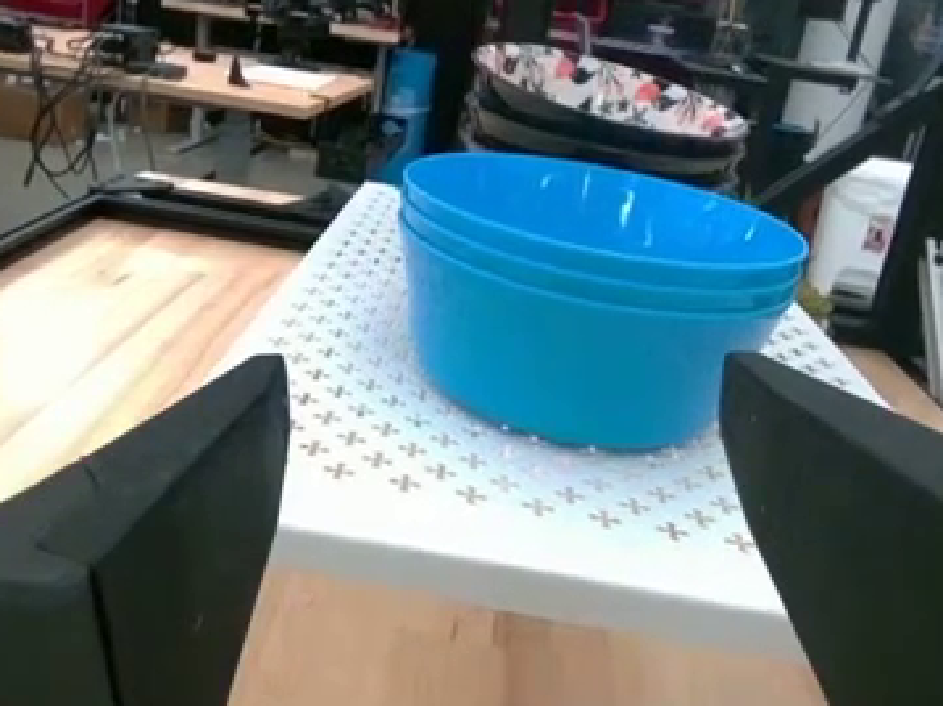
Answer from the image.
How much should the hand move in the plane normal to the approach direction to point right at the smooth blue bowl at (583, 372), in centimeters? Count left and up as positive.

(-2.8, -5.0)

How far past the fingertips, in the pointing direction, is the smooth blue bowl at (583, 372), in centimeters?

10.1

